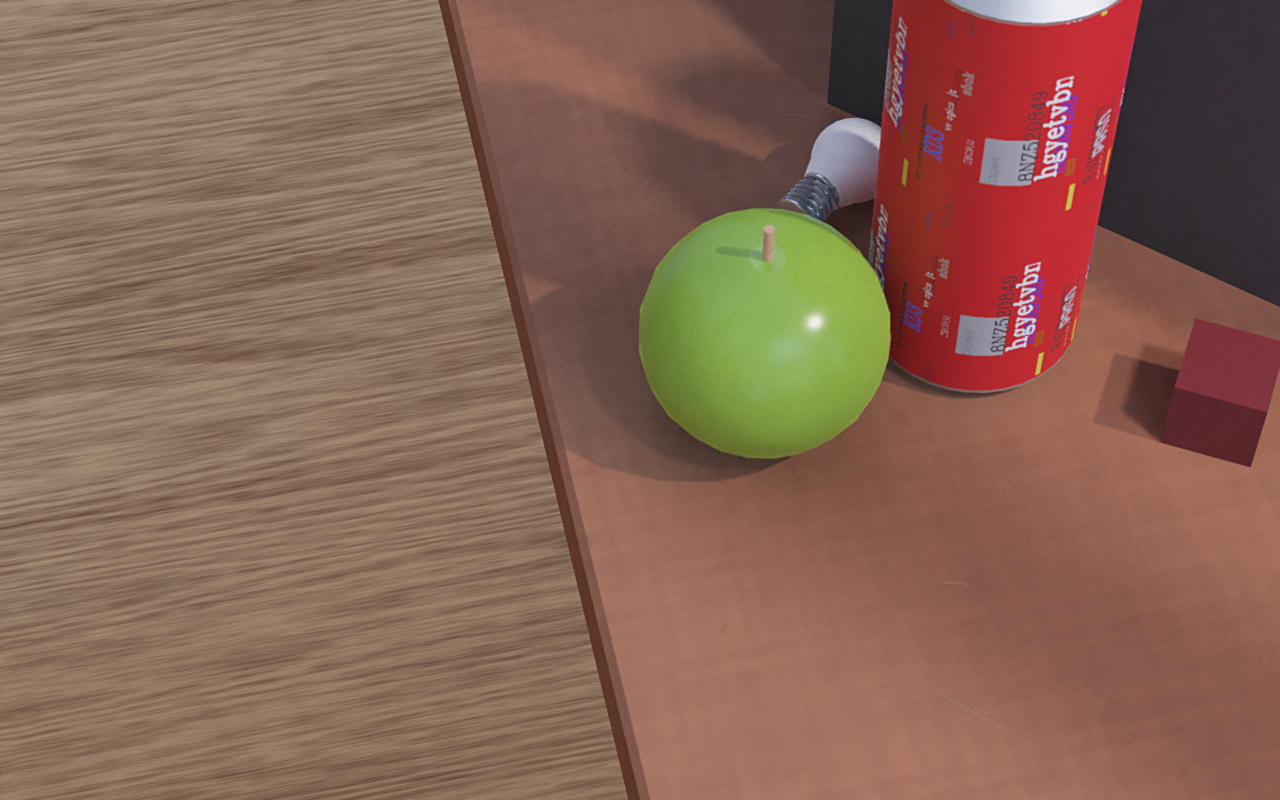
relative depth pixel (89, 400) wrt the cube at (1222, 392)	988mm
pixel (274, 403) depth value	1602mm
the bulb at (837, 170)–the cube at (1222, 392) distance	115mm
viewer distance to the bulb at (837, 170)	666mm
